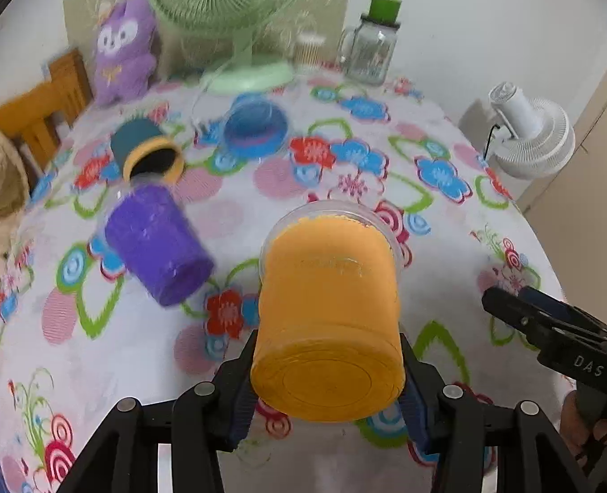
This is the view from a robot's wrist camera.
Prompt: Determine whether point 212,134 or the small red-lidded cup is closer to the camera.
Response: I don't see any small red-lidded cup in this image.

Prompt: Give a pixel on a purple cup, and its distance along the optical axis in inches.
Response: 157,248, 6.4 in

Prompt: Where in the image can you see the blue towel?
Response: I can't find the blue towel in this picture.

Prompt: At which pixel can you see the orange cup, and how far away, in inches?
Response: 329,315, 3.1 in

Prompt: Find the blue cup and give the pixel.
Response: 253,125

